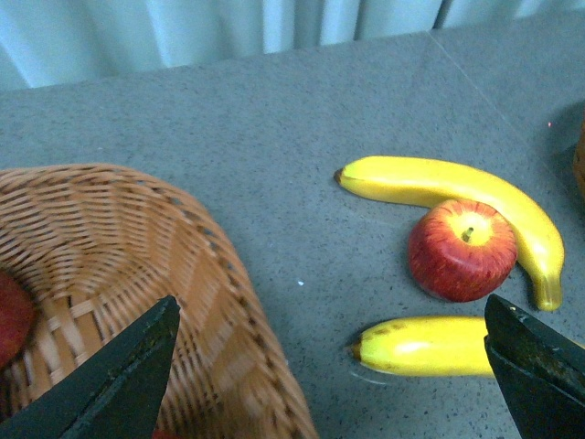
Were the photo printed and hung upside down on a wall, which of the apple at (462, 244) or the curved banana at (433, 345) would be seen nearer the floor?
The apple
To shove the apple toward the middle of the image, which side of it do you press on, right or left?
Right
